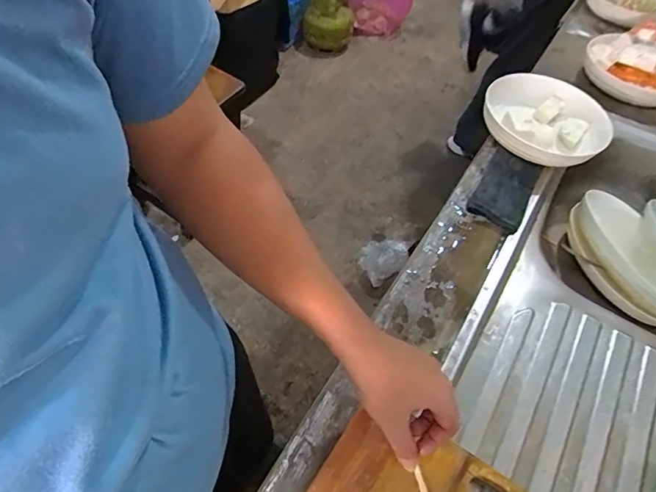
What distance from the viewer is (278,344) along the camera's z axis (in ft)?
4.52

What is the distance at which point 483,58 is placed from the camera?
5.588ft

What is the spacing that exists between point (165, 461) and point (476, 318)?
0.38m

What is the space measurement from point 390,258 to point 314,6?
1.43m

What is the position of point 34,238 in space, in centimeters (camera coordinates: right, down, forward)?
(-12.4, -0.3, 18.4)

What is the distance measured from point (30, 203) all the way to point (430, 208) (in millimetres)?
1797

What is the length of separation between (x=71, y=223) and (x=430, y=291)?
0.44 meters

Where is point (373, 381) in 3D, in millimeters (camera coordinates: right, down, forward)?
(36, 110, 368)

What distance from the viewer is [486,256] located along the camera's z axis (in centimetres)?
60.9

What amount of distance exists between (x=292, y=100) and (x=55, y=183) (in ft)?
7.08

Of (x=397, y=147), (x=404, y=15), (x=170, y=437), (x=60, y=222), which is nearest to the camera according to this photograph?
(x=60, y=222)

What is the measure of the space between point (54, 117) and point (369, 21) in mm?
2637

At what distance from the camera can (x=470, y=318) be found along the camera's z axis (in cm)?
54.2

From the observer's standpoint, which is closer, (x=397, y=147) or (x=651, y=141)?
(x=651, y=141)

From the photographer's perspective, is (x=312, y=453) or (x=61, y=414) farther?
(x=312, y=453)

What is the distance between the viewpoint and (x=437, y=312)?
1.786 ft

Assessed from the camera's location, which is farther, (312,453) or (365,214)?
(365,214)

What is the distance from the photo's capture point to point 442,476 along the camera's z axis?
427mm

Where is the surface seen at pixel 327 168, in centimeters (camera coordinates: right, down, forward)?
(-0.5, -33.8, 197.0)

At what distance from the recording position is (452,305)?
1.823 ft

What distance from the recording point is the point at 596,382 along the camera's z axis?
514 mm

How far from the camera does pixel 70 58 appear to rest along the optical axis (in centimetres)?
18.6

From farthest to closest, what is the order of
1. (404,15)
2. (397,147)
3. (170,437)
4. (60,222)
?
(404,15)
(397,147)
(170,437)
(60,222)
